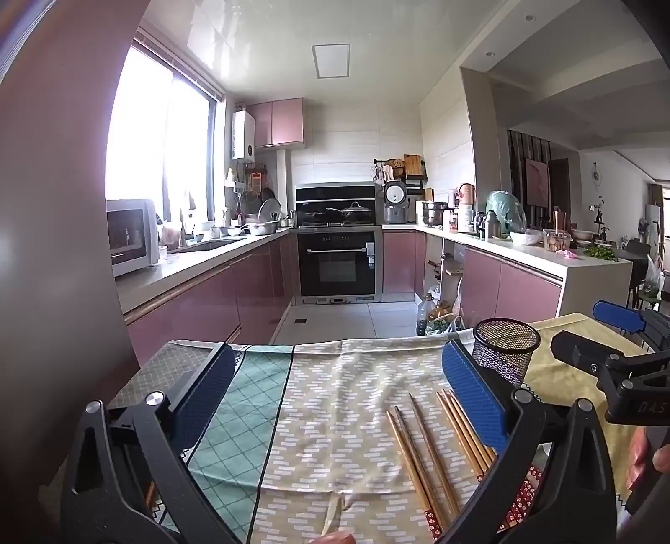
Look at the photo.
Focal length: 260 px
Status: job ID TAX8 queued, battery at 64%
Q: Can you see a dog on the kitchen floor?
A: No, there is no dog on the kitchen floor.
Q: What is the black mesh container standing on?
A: The patterned tablecloth
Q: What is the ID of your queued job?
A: The queued job's ID is TAX8.
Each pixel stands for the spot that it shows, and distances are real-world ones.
Q: Work out how far the spot at pixel x=219, y=192 is from the spot at pixel x=518, y=208. A rough figure will do. Spell it out.
A: Eight feet
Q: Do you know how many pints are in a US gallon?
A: There are 8 pints in a US gallon.
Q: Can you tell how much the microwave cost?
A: I can't tell what the microwave cost from this photo.
